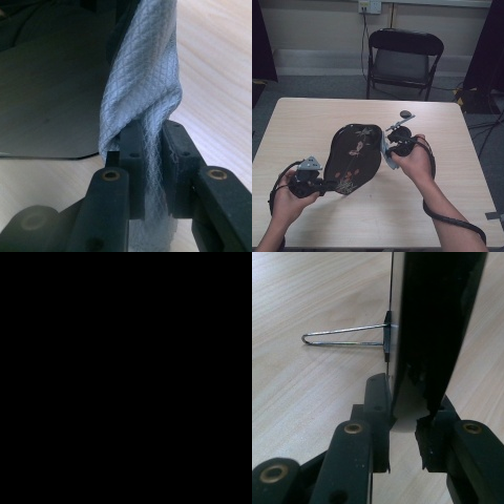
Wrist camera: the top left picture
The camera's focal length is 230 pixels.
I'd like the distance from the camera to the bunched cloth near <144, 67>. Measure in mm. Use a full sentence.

From the viewpoint of this photo, the bunched cloth near <144, 67> is 92 mm away.

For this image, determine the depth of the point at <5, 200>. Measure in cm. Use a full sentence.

Seen from the camera, the point at <5, 200> lies at a depth of 20.3 cm.

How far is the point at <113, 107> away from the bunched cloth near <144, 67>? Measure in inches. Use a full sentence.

Measured point to point, the point at <113, 107> and the bunched cloth near <144, 67> are 0.8 in apart.

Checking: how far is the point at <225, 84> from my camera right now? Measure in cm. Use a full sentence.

Measured from the camera, the point at <225, 84> is 22.4 cm away.

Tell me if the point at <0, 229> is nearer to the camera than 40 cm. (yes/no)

Yes.

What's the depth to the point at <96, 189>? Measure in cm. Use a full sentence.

The point at <96, 189> has a depth from the camera of 6.3 cm.

